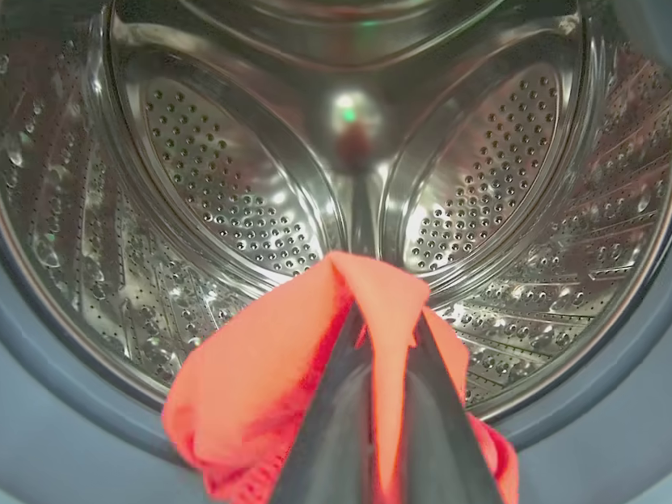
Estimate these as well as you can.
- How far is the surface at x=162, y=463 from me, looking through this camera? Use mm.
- 229 mm.
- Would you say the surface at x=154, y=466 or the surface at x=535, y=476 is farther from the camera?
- The surface at x=154, y=466.
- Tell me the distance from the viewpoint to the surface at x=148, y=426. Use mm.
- 242 mm.
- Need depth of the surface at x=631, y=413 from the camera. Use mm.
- 149 mm.
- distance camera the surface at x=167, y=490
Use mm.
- 217 mm.
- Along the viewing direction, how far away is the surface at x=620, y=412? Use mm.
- 154 mm.
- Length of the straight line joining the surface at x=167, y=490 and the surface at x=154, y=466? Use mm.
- 16 mm.
